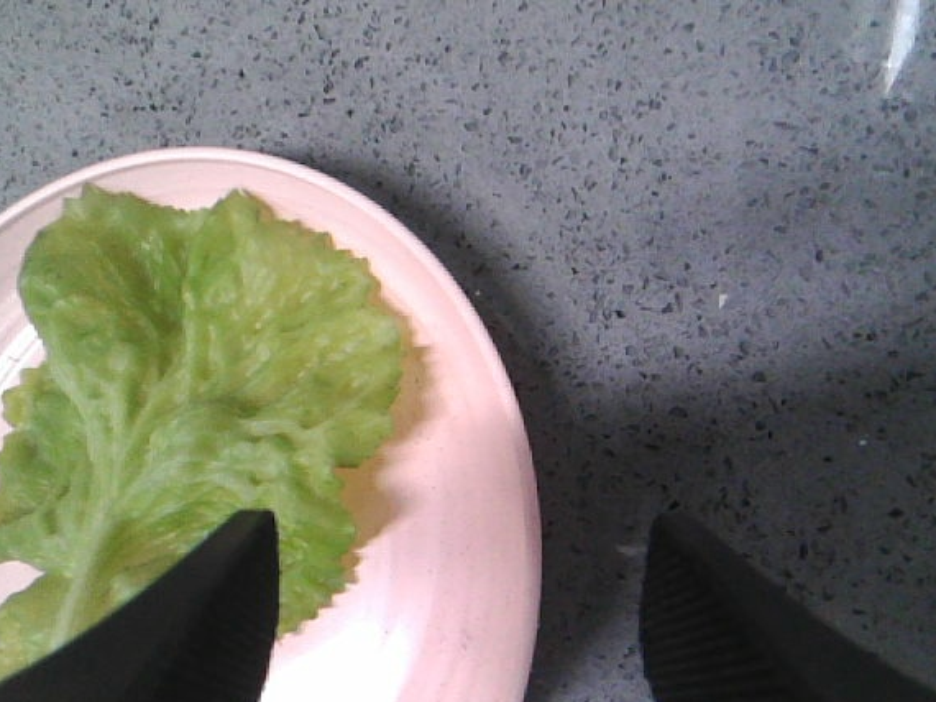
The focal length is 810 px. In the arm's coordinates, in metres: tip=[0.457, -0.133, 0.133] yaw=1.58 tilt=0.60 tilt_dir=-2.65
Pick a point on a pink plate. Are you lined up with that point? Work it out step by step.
Pink plate: at (394, 691)
Where the gripper would land if lowered vertically: (534, 553)
Offset right in the picture: about -0.035 m
Offset up in the picture: about -0.033 m
Picture right, in the arm's axes = (cos(yaw), sin(yaw)) = (cos(1.58), sin(1.58)) = (-0.009, 1.000)
Picture up, in the arm's axes = (-sin(yaw), cos(yaw)) = (-1.000, -0.009)
Move = offset right * picture right + offset up * picture up = -0.035 * (-0.009, 1.000) + (-0.033) * (-1.000, -0.009) = (0.033, -0.035) m
Goal = tip + move = (0.457, -0.133) + (0.033, -0.035) = (0.490, -0.168) m
Length of the move = sqrt(0.033^2 + (-0.035)^2) = 0.048 m
Lined up (within 0.02 m)? 0.048 >= 0.02, so no
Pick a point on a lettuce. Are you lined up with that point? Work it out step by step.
Lettuce: at (224, 346)
Where the gripper would land if lowered vertically: (534, 553)
Offset right in the picture: about -0.078 m
Offset up in the picture: about 0.046 m
Picture right, in the arm's axes = (cos(yaw), sin(yaw)) = (cos(1.58), sin(1.58)) = (-0.009, 1.000)
Picture up, in the arm's axes = (-sin(yaw), cos(yaw)) = (-1.000, -0.009)
Move = offset right * picture right + offset up * picture up = -0.078 * (-0.009, 1.000) + 0.046 * (-1.000, -0.009) = (-0.045, -0.078) m
Goal = tip + move = (0.457, -0.133) + (-0.045, -0.078) = (0.412, -0.211) m
Length of the move = sqrt((-0.045)^2 + (-0.078)^2) = 0.090 m
Lined up (within 0.02 m)? 0.090 >= 0.02, so no
